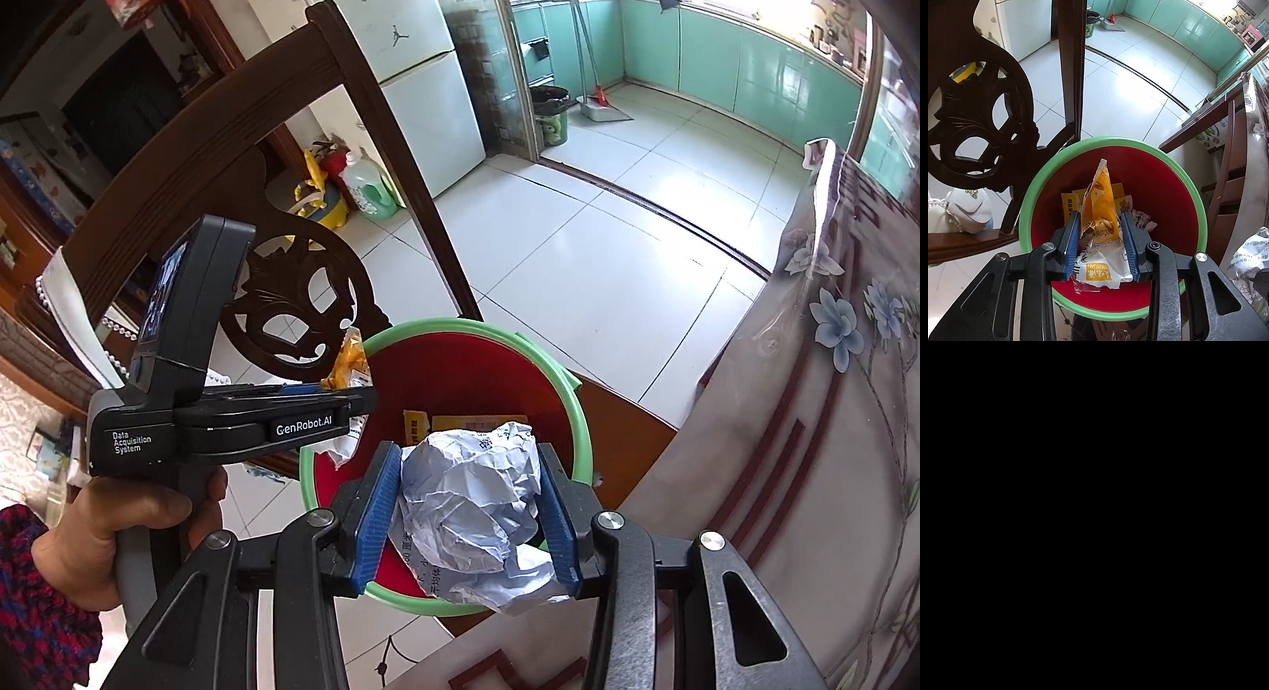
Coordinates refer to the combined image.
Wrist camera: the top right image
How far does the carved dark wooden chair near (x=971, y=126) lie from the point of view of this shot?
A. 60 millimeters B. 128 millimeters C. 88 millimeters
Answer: B.
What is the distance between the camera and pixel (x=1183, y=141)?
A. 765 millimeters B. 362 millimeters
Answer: A.
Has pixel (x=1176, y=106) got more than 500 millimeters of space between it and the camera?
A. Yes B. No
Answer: A.
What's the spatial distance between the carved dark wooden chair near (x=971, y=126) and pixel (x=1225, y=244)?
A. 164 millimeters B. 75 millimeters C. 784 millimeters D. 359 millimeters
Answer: D.
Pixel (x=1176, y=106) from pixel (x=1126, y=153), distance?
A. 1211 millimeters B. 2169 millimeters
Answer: A.
